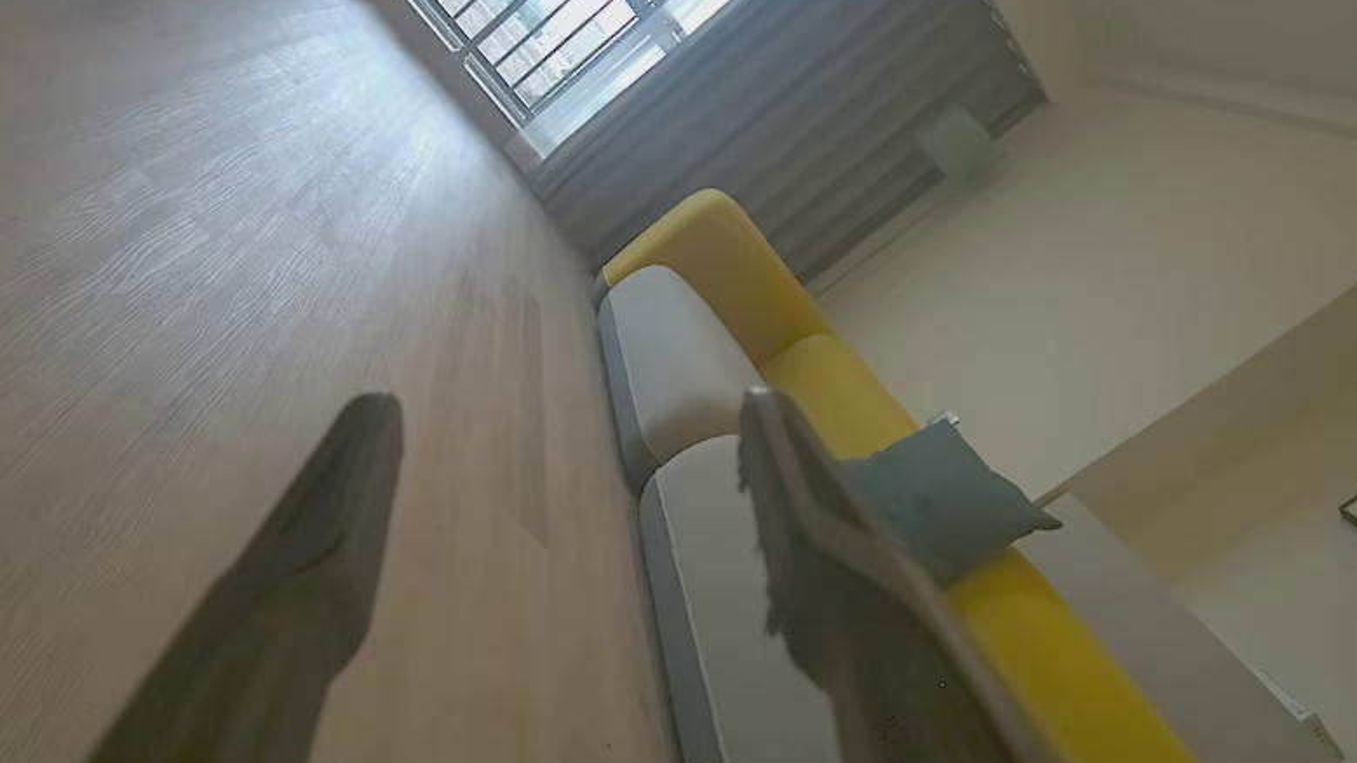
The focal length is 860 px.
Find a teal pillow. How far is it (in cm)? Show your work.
Position in the image: (951, 507)
Edge pixels: (901, 441), (999, 555)
Size in the image = √((999 − 901)² + (555 − 441)²) = 150 px
True size ≈ 35.9 cm
Depth = focal length × true size ÷ size in the image = 860 × 35.9 ÷ 150 = 205.8 cm
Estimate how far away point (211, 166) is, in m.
1.423
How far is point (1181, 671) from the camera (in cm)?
173.9
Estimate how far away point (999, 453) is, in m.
2.585
